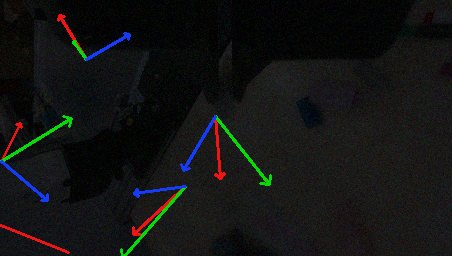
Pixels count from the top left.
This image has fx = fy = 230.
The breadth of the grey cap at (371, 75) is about 0.015 metres.
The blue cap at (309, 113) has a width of 0.017 metres.
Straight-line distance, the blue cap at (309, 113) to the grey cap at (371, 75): 0.062 metres.
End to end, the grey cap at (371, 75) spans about 0.031 metres.
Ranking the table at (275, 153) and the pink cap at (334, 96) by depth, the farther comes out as the table.
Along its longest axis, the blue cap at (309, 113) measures 0.030 metres.
